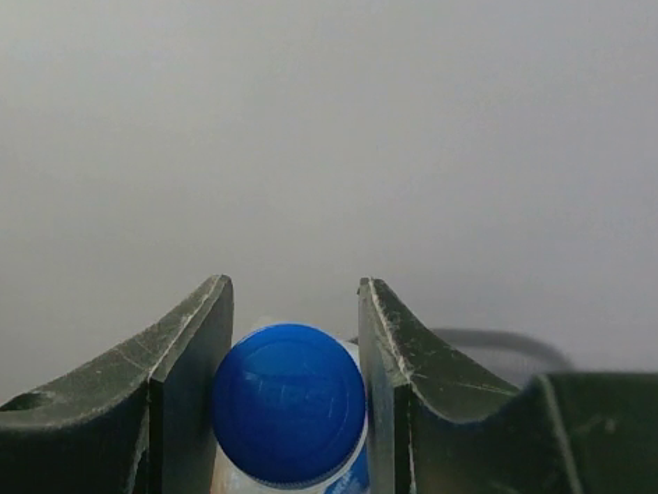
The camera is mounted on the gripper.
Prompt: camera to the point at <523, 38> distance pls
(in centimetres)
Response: 56.7 centimetres

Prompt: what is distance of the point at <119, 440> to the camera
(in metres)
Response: 0.066 metres

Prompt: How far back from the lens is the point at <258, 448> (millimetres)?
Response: 107 millimetres

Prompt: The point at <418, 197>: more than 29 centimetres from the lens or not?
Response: yes

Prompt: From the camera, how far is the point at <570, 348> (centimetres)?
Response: 72.0 centimetres

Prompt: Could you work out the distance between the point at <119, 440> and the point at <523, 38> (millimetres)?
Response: 585 millimetres

